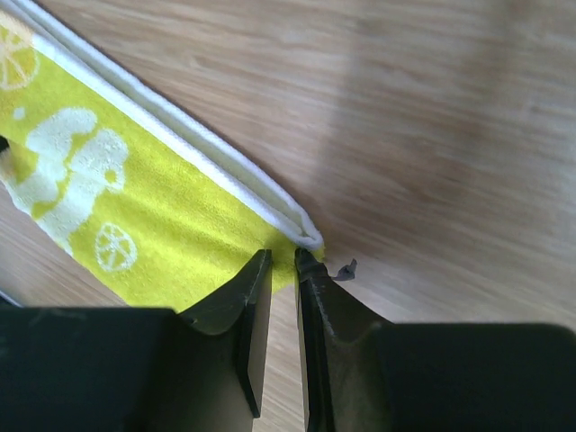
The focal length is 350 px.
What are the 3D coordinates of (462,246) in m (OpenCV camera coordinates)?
(0.057, 0.010, 0.115)

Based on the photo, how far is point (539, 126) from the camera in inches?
3.55

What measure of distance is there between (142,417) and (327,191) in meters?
0.108

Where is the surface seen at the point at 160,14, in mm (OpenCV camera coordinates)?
(-48, -75, 131)

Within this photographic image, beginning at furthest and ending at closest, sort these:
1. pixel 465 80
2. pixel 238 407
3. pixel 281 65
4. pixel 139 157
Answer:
pixel 139 157 > pixel 281 65 > pixel 465 80 > pixel 238 407

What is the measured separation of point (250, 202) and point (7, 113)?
0.155 metres

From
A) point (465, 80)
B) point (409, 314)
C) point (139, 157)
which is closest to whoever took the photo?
point (465, 80)

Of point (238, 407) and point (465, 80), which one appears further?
point (465, 80)

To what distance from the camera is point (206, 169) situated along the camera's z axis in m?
0.150

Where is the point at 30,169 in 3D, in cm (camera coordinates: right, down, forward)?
(-15.7, -2.8, 21.1)

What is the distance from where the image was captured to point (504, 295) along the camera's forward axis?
116mm

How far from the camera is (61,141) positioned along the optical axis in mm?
182

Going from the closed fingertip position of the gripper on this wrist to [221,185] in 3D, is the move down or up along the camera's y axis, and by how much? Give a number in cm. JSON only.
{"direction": "up", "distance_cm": 3.1}

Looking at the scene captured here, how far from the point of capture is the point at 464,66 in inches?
3.63

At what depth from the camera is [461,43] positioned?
9.0 cm

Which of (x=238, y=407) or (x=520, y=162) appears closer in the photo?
(x=238, y=407)

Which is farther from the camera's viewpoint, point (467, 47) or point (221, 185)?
point (221, 185)

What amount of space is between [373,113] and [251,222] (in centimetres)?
6.8

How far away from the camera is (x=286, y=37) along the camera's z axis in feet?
0.367

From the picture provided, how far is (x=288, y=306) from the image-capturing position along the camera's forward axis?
0.172 metres

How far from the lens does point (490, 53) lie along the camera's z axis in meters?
0.088

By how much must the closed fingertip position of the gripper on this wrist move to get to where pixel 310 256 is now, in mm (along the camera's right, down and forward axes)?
(11, -2, -14)

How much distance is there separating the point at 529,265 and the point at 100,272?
21.2 cm

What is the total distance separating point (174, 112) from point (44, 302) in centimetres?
32.5

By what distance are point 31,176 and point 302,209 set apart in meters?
0.179

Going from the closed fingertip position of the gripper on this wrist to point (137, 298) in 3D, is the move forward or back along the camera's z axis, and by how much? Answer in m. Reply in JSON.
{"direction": "forward", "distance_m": 0.053}

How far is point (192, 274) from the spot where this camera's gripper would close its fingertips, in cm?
5.4
